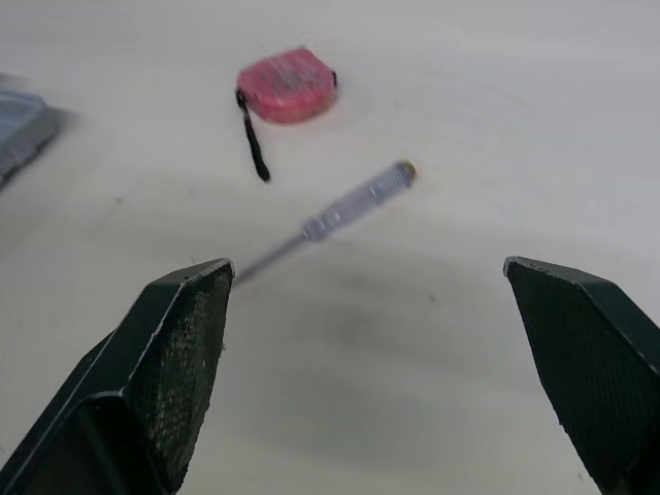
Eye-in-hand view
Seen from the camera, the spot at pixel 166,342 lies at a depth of 2.6 in.
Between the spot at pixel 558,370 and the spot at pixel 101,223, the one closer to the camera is the spot at pixel 558,370.
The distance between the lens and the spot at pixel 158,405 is 2.4 in.
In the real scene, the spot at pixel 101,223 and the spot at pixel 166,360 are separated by 7.2 in, point to point.
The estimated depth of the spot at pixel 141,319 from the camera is 2.6 in.
